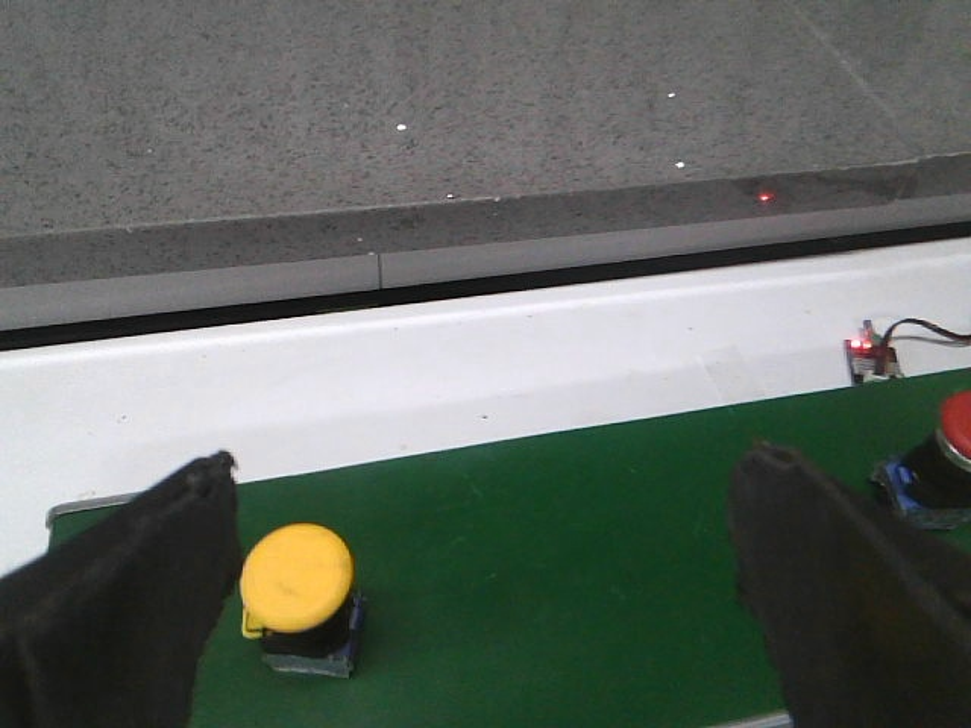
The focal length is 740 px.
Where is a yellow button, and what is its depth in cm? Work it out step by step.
Location: (298, 572)
Edges: (296, 524), (296, 631)
Size in the image = 631 - 524 = 107 px
Real size ~ 3.8 cm
Distance = focal length * real size / size in the image = 740 * 3.8 / 107 = 26.3 cm
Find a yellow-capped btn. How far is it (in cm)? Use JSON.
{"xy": [301, 602], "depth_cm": 26.1}
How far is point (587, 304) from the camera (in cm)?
53.8
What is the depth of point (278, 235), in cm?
45.0
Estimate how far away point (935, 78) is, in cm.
58.2
